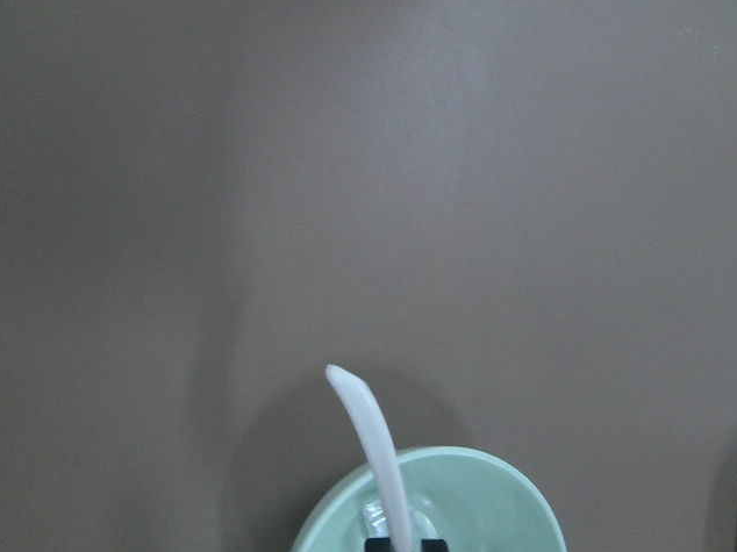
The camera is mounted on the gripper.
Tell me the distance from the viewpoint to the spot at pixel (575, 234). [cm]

Roughly 33.4 cm.

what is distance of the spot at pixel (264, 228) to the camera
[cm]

Roughly 27.3 cm.

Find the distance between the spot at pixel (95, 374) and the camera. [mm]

About 243 mm from the camera.

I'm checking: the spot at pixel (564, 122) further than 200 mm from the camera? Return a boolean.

true

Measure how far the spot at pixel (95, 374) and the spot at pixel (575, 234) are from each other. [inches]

10.9 in or so.

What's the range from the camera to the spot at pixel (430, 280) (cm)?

I'd estimate 30.0 cm.

